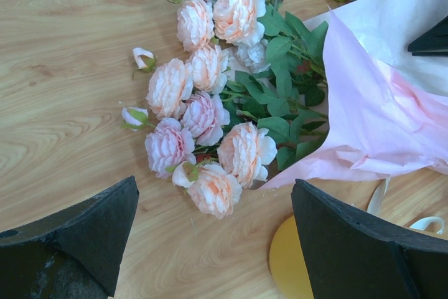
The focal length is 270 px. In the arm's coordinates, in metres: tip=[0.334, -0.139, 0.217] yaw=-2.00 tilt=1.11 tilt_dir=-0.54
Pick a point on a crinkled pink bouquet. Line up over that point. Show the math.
Crinkled pink bouquet: pixel (231, 99)
Where the gripper would land: (179, 198)
Offset right in the picture ≈ 0.058 m
Offset up in the picture ≈ 0.124 m
Picture right, in the arm's axes = (cos(yaw), sin(yaw)) = (cos(-2.00), sin(-2.00)) = (-0.416, -0.909)
Picture up, in the arm's axes = (-sin(yaw), cos(yaw)) = (0.909, -0.416)
Move = offset right · picture right + offset up · picture up = 0.058 · (-0.416, -0.909) + 0.124 · (0.909, -0.416) = (0.089, -0.104) m
New position = tip + move = (0.334, -0.139) + (0.089, -0.104) = (0.423, -0.243) m
Length of the move = √(0.089² + (-0.104)²) = 0.137 m
Already lined up (within 0.02 m)? 0.137 ≥ 0.02, so no
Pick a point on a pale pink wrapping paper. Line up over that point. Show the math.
Pale pink wrapping paper: pixel (403, 129)
Where the gripper would land: (179, 198)
Offset right in the picture ≈ 0.342 m
Offset up in the picture ≈ 0.111 m
Picture right, in the arm's axes = (cos(yaw), sin(yaw)) = (cos(-2.00), sin(-2.00)) = (-0.416, -0.909)
Picture up, in the arm's axes = (-sin(yaw), cos(yaw)) = (0.909, -0.416)
Move = offset right · picture right + offset up · picture up = 0.342 · (-0.416, -0.909) + 0.111 · (0.909, -0.416) = (-0.041, -0.357) m
New position = tip + move = (0.334, -0.139) + (-0.041, -0.357) = (0.293, -0.496) m
Length of the move = √((-0.041)² + (-0.357)²) = 0.359 m
Already lined up (within 0.02 m)? 0.359 ≥ 0.02, so no
